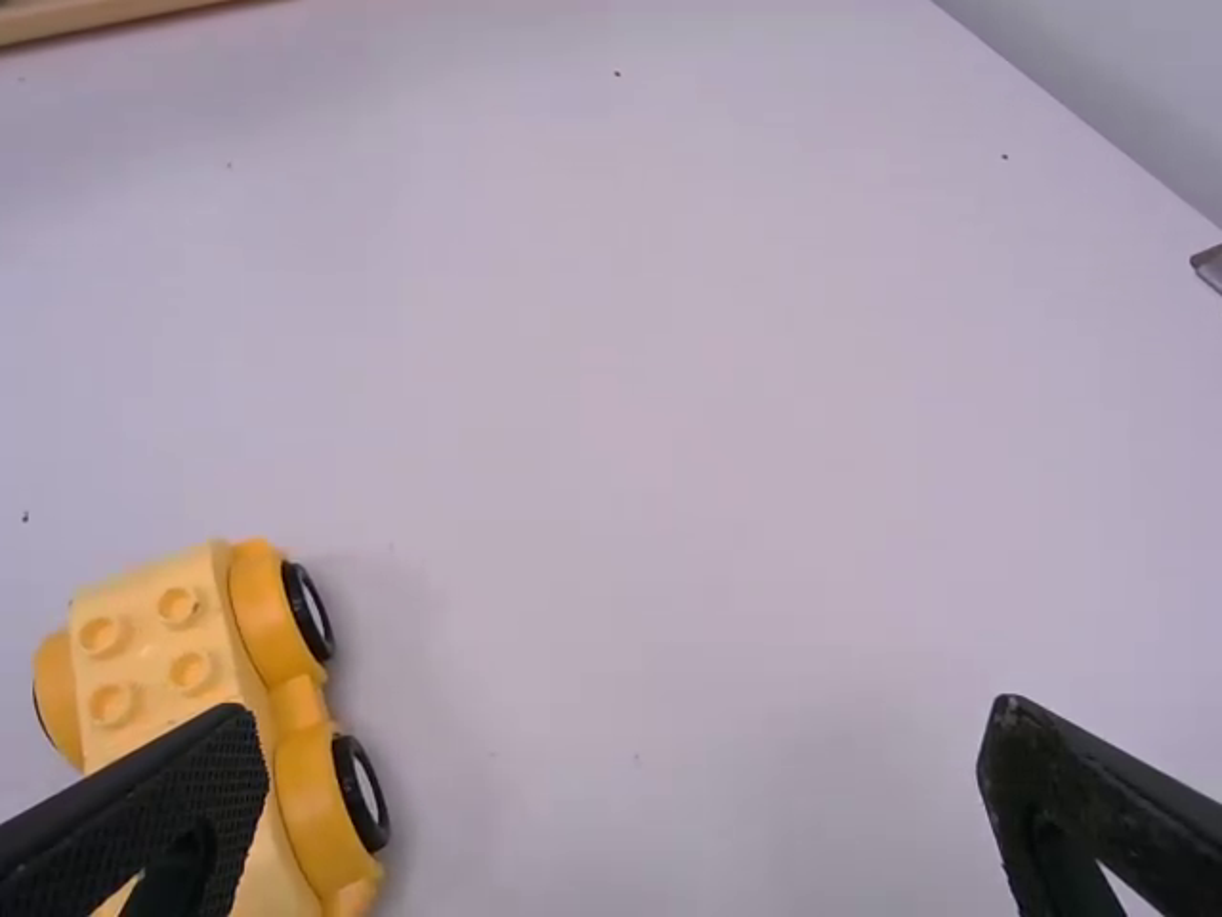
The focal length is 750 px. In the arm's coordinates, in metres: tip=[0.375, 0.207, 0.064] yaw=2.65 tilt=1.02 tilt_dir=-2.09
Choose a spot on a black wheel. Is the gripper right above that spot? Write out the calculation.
Black wheel: at (354, 772)
Where the gripper would land: (602, 837)
Gap right in the image ≈ -0.055 m
Gap up in the image ≈ 0.010 m
Image right, in the arm's axes = (cos(yaw), sin(yaw)) = (cos(2.65), sin(2.65)) = (-0.882, 0.472)
Image up, in the arm's axes = (-sin(yaw), cos(yaw)) = (-0.472, -0.882)
Move = gap right * image right + gap up * image up = -0.055 * (-0.882, 0.472) + 0.010 * (-0.472, -0.882) = (0.044, -0.035) m
Goal = tip + move = (0.375, 0.207) + (0.044, -0.035) = (0.419, 0.172) m
Length of the move = sqrt(0.044^2 + (-0.035)^2) = 0.056 m
Lined up (within 0.02 m)? 0.056 >= 0.02, so no
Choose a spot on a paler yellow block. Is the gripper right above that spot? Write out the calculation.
Paler yellow block: at (222, 621)
Where the gripper would land: (602, 837)
Gap right in the image ≈ -0.085 m
Gap up in the image ≈ 0.037 m
Image right, in the arm's axes = (cos(yaw), sin(yaw)) = (cos(2.65), sin(2.65)) = (-0.882, 0.472)
Image up, in the arm's axes = (-sin(yaw), cos(yaw)) = (-0.472, -0.882)
Move = gap right * image right + gap up * image up = -0.085 * (-0.882, 0.472) + 0.037 * (-0.472, -0.882) = (0.058, -0.073) m
Goal = tip + move = (0.375, 0.207) + (0.058, -0.073) = (0.433, 0.134) m
Length of the move = sqrt(0.058^2 + (-0.073)^2) = 0.093 m
Lined up (within 0.02 m)? 0.093 >= 0.02, so no
